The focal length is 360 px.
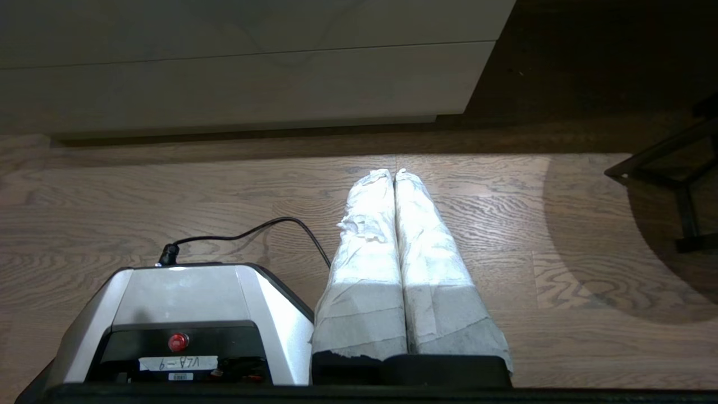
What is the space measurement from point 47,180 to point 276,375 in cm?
84.8

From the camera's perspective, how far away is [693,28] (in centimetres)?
90.7

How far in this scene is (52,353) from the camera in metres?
0.823

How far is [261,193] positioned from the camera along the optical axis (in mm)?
885

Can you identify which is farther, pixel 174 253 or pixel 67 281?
pixel 67 281

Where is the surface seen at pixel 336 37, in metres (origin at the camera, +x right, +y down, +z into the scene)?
(-0.037, -0.251, 0.543)

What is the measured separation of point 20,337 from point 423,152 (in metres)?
1.046

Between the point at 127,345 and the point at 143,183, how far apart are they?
46.5cm

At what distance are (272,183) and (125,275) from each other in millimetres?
378

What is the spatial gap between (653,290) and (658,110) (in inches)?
16.82

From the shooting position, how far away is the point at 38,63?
1.945ft

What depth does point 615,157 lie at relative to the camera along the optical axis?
0.840 metres

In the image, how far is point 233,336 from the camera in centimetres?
57.3

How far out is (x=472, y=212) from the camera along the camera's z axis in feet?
2.746

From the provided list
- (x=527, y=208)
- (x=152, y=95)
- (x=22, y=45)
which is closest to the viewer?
(x=22, y=45)

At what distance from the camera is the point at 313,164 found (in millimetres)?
894

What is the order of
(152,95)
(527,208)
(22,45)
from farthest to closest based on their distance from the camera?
(527,208), (152,95), (22,45)

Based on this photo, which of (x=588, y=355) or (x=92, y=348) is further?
(x=588, y=355)

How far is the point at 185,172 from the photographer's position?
2.990ft

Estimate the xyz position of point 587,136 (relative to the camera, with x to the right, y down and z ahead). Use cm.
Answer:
(54.0, -16.0, 85.7)

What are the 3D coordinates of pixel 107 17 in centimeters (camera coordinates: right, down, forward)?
(-35.5, -26.0, 50.0)

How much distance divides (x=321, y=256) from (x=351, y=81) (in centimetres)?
39.7

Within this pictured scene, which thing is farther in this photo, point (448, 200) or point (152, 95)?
point (448, 200)
